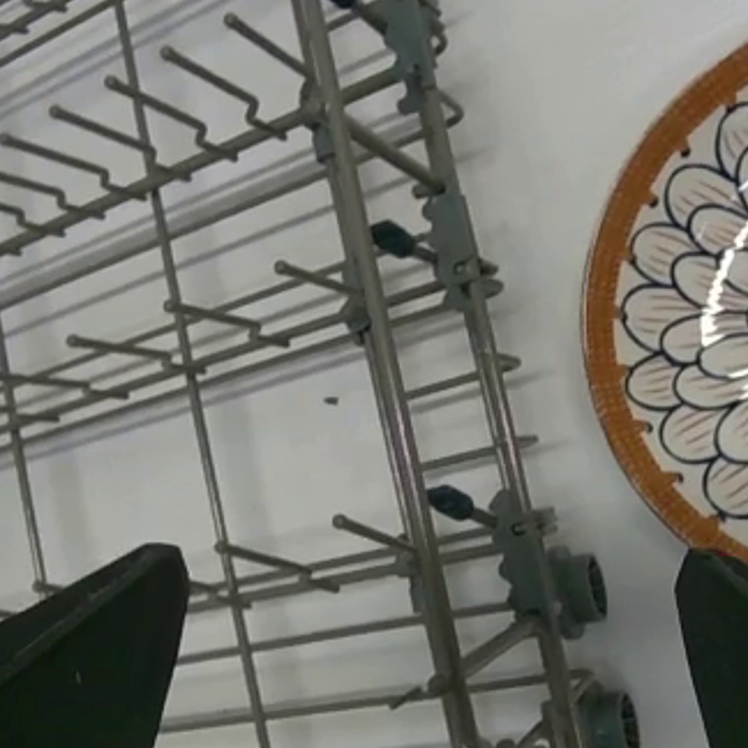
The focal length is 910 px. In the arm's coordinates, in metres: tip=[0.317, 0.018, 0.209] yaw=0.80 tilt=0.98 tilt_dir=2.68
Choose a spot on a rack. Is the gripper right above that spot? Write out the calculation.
Rack: pixel (19, 225)
Spot straight below the gripper: (659, 526)
Offset right in the picture ≈ -0.306 m
Offset up in the picture ≈ 0.146 m
Picture right, in the arm's axes = (cos(yaw), sin(yaw)) = (cos(0.80), sin(0.80)) = (0.697, 0.717)
Picture up, in the arm's axes = (-sin(yaw), cos(yaw)) = (-0.717, 0.697)
Move = offset right × picture right + offset up × picture up = -0.306 × (0.697, 0.717) + 0.146 × (-0.717, 0.697) = (-0.318, -0.118) m
New position = tip + move = (0.317, 0.018) + (-0.318, -0.118) = (-0.001, -0.100) m
Length of the move = √((-0.318)² + (-0.118)²) = 0.339 m
Lined up (within 0.02 m)? 0.339 ≥ 0.02, so no
